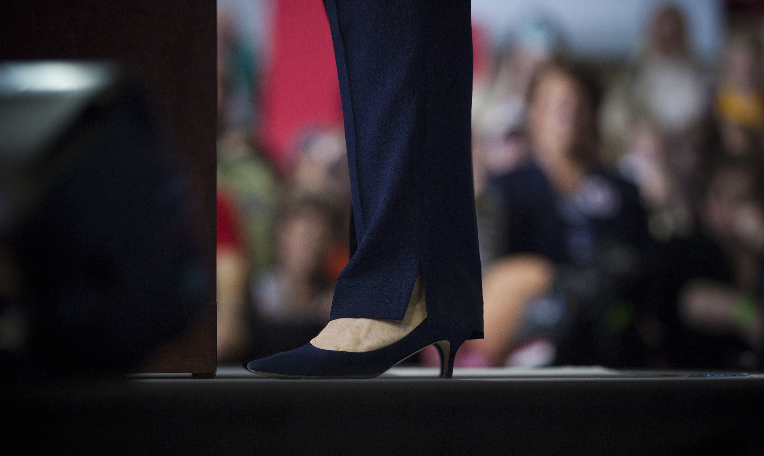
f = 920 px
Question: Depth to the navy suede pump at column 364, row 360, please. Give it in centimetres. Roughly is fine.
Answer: Approx. 93 cm

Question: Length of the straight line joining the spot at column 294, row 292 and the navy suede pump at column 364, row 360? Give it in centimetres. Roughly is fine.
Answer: Approx. 193 cm

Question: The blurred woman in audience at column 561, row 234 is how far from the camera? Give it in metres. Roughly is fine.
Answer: Approx. 2.96 m

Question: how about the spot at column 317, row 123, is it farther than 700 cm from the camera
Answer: No

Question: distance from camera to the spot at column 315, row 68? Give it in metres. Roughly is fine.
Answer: Approx. 3.03 m

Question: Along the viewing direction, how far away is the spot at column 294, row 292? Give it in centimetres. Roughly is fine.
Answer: Approx. 284 cm

